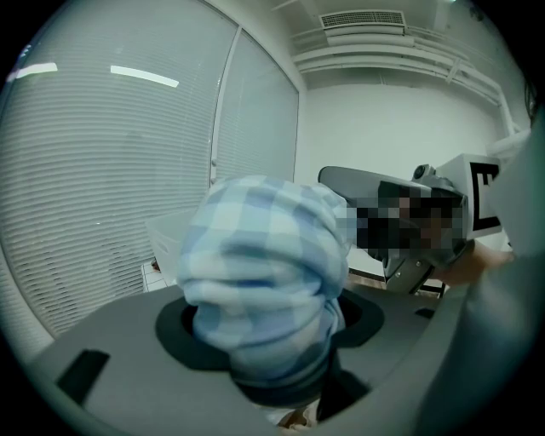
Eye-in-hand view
- How far is the point at (347,163) from me, looking through this camera?
- 121.4 cm
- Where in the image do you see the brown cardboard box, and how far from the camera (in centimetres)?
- Not in frame
- Estimate how far from the lens the point at (306,275) is.
- 7.1 cm
- What distance is there between the checked cloth at (261,273) and the point at (229,150)?
- 81.6 cm
